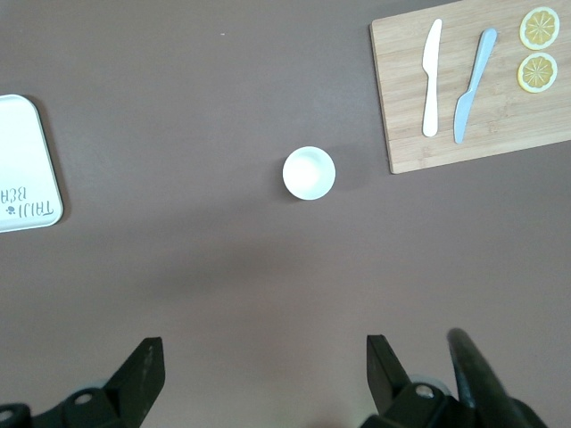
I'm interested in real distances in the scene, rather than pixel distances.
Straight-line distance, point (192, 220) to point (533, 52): 24.0 inches.
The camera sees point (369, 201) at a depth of 23.3 inches.
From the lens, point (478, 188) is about 23.0 inches away.
